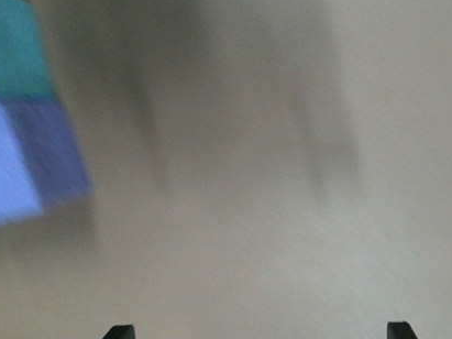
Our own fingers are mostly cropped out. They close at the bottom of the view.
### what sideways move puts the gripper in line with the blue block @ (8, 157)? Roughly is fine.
left 124 millimeters

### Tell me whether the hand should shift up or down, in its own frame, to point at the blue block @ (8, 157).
up

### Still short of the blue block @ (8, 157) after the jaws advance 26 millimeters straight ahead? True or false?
true

